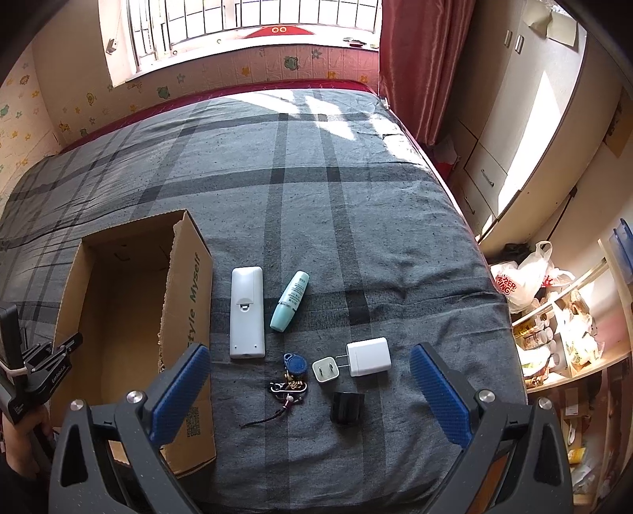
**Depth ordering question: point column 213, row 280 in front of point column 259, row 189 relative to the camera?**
Yes.

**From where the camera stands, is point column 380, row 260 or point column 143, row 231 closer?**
point column 143, row 231

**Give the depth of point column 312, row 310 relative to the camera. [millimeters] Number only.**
325

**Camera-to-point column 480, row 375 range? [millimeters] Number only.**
255

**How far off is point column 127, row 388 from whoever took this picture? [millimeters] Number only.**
251

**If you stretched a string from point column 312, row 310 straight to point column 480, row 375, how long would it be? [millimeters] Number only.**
259

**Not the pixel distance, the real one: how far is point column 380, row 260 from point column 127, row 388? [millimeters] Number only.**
435

